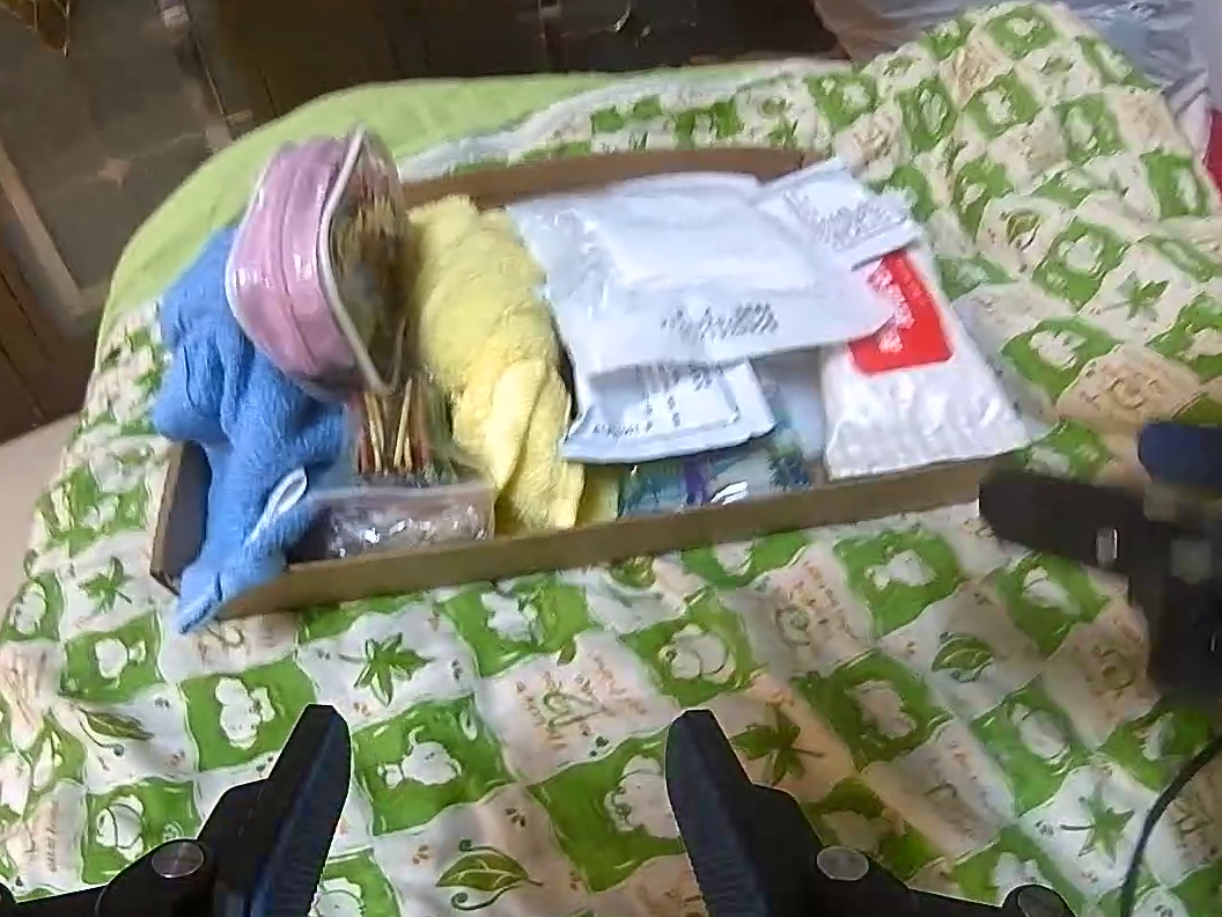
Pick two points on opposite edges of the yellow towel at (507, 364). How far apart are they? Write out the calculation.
Real size ≈ 4.2 cm
Edges: (435, 388), (559, 348)
Size in the image = √((559 - 435)² + (388 - 348)²) = 130 px
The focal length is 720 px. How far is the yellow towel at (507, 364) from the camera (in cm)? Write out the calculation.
Depth = focal length · real size / size in the image = 720 · 4.2 / 130 = 23.3 cm
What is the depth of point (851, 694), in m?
0.193
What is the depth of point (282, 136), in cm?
38.8
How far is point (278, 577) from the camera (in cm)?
21.1
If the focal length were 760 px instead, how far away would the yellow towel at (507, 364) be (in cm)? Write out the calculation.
Depth = focal length · real size / size in the image = 760 · 4.2 / 130 = 24.6 cm
